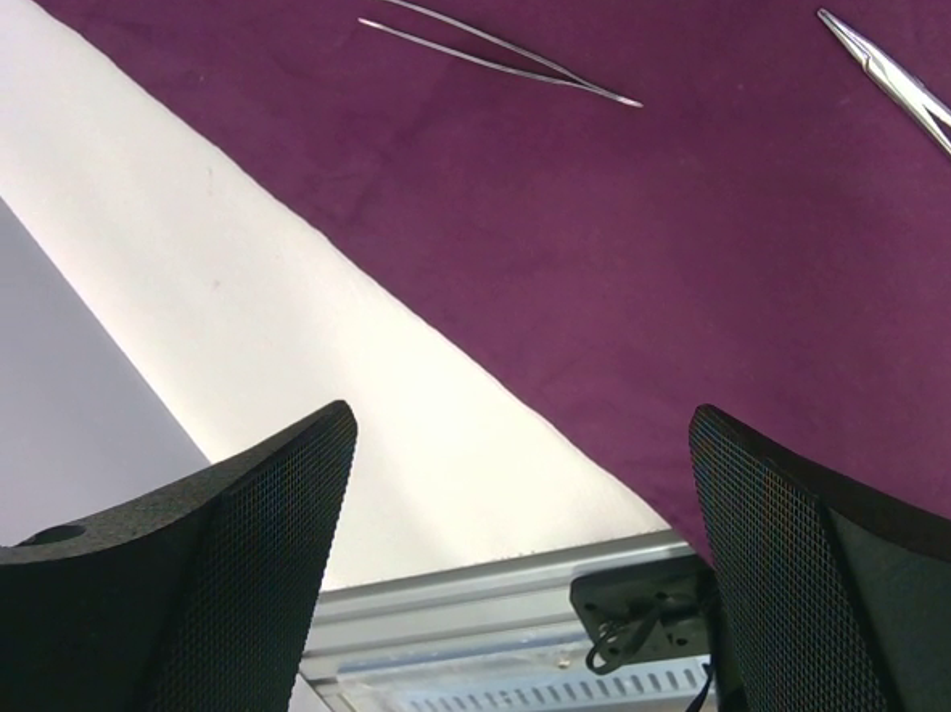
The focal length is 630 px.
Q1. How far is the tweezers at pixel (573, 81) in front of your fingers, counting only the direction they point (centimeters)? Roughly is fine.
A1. 13 cm

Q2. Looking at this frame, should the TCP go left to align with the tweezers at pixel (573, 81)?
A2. no

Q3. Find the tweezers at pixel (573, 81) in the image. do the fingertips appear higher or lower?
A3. lower

